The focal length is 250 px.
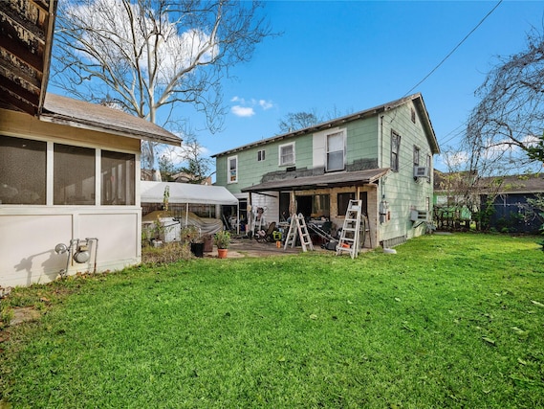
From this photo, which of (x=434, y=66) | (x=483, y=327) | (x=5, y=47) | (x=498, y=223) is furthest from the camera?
(x=498, y=223)

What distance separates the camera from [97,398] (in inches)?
76.3

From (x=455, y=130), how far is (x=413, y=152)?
11.8 ft

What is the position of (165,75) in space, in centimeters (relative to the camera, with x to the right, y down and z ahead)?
(-663, -801, 1537)

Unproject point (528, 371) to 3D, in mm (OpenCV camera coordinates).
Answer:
(2420, 1580, 2527)

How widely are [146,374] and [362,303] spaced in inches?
127

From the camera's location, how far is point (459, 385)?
2.28 meters

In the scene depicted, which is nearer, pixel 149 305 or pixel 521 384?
pixel 521 384

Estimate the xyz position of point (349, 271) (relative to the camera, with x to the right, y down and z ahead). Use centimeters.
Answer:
(186, 163, 624)

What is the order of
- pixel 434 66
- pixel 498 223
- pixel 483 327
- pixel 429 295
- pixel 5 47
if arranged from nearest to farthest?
1. pixel 5 47
2. pixel 483 327
3. pixel 429 295
4. pixel 434 66
5. pixel 498 223

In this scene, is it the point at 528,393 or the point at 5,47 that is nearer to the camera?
the point at 528,393

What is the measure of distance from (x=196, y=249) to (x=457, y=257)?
8.18 m

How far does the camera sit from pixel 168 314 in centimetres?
353

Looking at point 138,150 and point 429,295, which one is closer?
point 429,295

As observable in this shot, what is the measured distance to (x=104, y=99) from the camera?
14837 mm

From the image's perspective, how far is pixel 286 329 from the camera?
3.17 meters

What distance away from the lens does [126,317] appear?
340 cm

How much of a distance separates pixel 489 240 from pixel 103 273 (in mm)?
15285

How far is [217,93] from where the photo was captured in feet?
53.6

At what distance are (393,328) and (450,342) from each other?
0.59m

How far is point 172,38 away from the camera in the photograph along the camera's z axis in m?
14.4

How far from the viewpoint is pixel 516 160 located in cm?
852

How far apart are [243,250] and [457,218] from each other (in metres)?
15.1
